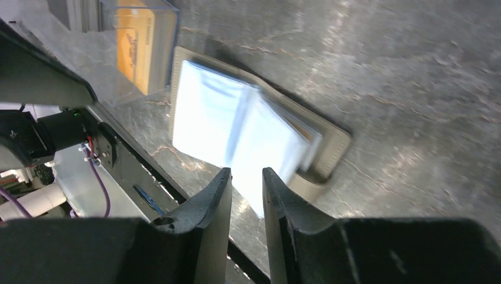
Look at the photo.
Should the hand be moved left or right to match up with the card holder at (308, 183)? Right.
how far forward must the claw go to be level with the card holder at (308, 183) 1.7 cm.
